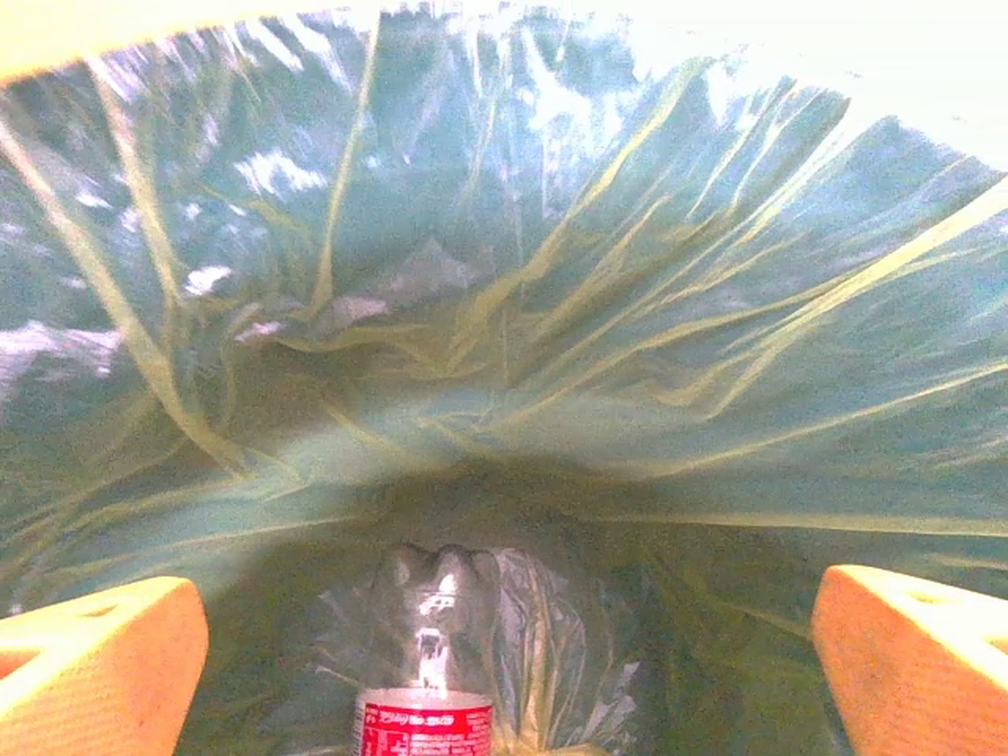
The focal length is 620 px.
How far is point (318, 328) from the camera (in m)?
0.133
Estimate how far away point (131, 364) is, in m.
0.109
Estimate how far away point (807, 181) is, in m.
0.102
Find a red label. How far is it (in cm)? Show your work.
Pixel: (394, 731)
Edges: (359, 730), (490, 730)
Size in pixels = 490 - 359 = 131 px
Physical size ≈ 5.6 cm
Depth = focal length × physical size / size in pixels = 620 × 5.6 / 131 = 26.5 cm
